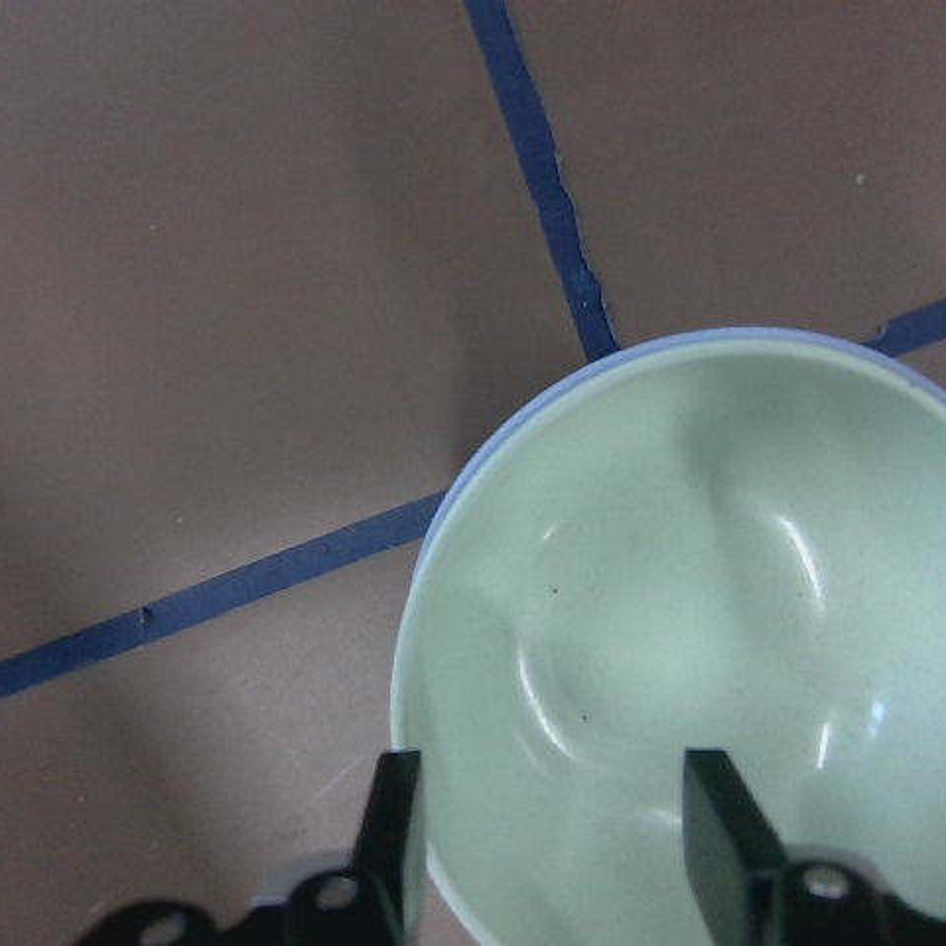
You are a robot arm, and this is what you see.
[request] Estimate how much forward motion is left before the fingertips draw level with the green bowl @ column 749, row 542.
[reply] 8.4 cm.
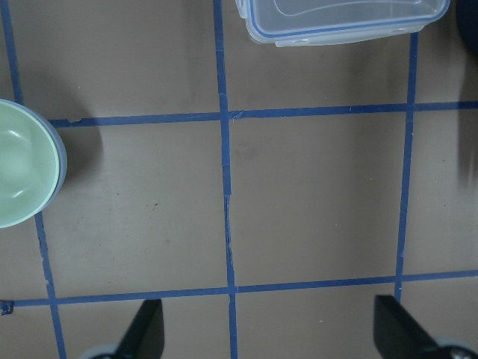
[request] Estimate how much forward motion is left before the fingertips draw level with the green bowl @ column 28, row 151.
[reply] 27.3 cm.
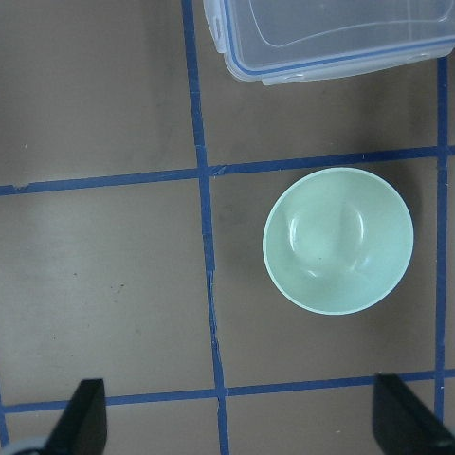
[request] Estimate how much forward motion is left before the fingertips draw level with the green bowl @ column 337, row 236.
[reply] 29.2 cm.
